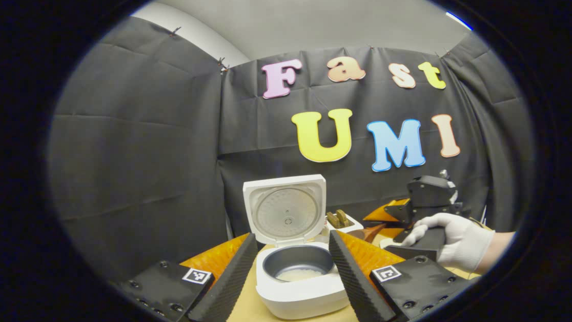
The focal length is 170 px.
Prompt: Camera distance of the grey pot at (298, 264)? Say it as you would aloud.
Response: Fifty centimetres

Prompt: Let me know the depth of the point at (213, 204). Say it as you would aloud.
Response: Ninety-three centimetres

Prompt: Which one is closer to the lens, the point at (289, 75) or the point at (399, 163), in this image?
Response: The point at (399, 163)

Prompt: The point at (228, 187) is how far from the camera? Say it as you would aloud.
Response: One hundred six centimetres

